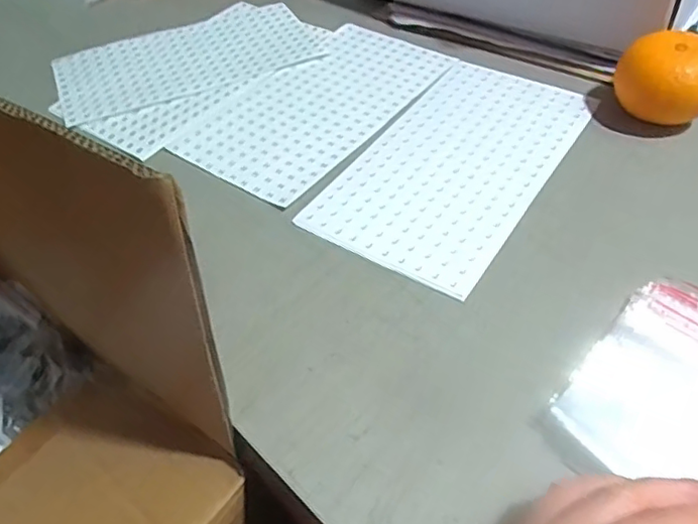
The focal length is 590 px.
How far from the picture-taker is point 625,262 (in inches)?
14.36

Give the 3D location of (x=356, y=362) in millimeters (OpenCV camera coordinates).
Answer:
(4, 54, 320)

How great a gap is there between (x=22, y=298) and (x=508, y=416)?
1.164 feet

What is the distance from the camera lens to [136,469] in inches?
13.25

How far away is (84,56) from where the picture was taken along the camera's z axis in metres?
0.539

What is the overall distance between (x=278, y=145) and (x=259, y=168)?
2.9 centimetres

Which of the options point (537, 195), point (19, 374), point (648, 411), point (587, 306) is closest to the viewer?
point (648, 411)

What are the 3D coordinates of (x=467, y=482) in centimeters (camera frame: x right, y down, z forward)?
(5.5, 10.3, 27.7)

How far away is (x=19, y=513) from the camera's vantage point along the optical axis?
1.110 ft

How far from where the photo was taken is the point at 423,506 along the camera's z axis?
0.885ft

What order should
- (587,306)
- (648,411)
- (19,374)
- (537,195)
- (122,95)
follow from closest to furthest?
(648,411) < (587,306) < (537,195) < (19,374) < (122,95)

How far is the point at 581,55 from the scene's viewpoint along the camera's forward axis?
0.497 meters

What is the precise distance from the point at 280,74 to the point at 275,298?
24.2cm

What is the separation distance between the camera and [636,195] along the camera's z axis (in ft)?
1.316

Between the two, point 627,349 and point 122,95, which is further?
point 122,95

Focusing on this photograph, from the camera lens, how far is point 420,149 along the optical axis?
1.430 feet

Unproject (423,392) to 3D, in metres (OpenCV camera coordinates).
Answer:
(0.038, 0.067, 0.306)

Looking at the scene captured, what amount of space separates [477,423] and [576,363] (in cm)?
6.7

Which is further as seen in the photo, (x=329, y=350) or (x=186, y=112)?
(x=186, y=112)

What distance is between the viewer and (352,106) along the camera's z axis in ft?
1.561

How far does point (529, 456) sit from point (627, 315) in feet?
0.329

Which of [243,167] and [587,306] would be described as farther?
[243,167]

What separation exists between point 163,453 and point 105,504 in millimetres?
39
